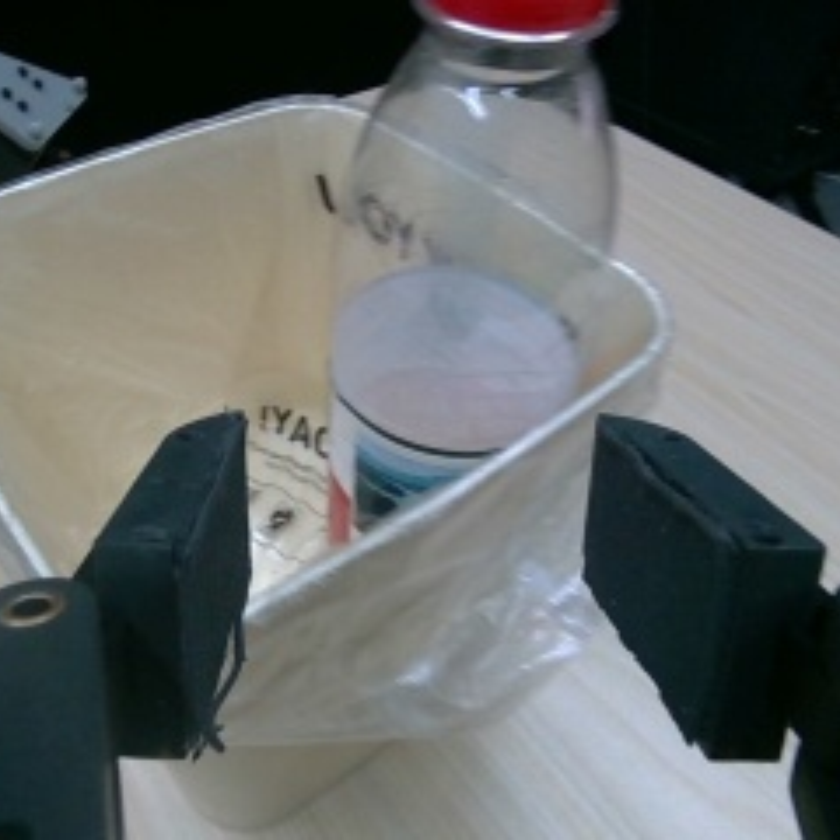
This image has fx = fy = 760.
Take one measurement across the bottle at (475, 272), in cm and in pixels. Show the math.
Physical span ≈ 5.4 cm
Edges: (333, 268), (592, 276)
Apparent span = √((592 − 333)² + (276 − 268)²) = 259 px
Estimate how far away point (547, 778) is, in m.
0.246
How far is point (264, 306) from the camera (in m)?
0.301
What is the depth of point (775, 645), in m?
0.071
